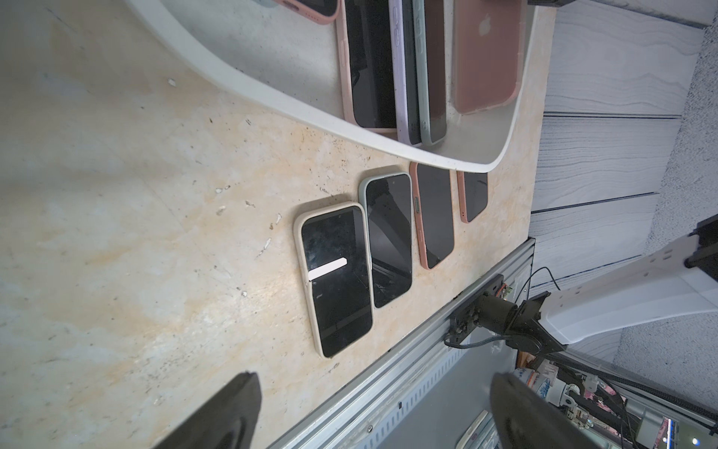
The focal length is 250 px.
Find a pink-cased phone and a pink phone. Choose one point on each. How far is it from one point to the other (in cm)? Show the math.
Pink-cased phone: at (330, 19), depth ≈ 19.3 cm
Pink phone: at (490, 22), depth ≈ 25.3 cm
Offset across the image ≈ 15.9 cm
Depth offset = 25.3 - 19.3 = 6.0 cm
Distance = √(offset across the image² + depth offset²) = √(15.9² + 6.0²) = 17.0 cm
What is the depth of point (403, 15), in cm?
22.1
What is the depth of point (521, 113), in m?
0.485
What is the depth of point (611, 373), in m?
0.596
